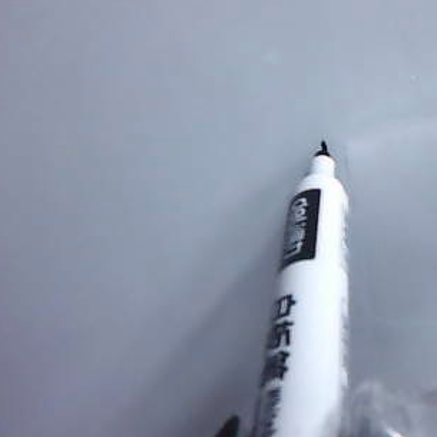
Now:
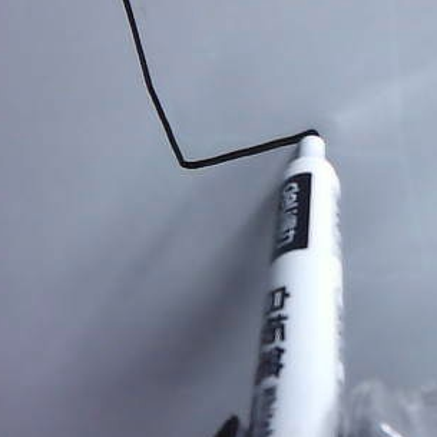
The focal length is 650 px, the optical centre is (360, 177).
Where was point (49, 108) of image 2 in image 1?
hidden
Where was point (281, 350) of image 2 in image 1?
on the gripper
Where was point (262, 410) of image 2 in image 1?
on the gripper
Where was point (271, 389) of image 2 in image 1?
on the gripper
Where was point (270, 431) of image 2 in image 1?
on the gripper
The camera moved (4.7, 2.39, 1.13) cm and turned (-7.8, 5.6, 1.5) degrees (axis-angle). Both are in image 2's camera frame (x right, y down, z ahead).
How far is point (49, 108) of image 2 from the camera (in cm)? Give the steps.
Same point in image 1: hidden, so can't triangulate
Depth ≈ 17.8 cm
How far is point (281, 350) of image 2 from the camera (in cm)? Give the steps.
Same point in image 1: it moves with the camera, so can't triangulate
Depth ≈ 10.5 cm
